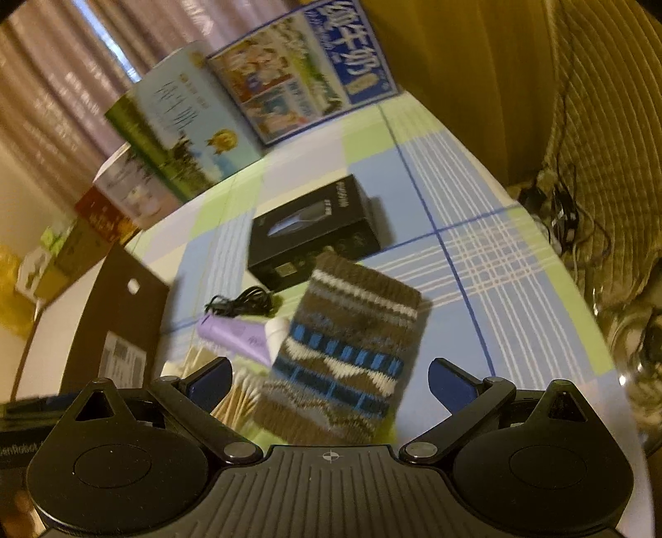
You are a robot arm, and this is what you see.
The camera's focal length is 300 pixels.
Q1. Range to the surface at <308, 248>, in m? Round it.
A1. 0.29 m

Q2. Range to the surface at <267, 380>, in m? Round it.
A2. 0.22 m

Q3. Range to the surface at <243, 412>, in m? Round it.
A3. 0.23 m

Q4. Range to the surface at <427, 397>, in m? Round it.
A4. 0.20 m

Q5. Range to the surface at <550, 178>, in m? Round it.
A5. 0.57 m

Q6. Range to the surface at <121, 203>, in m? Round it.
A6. 0.55 m

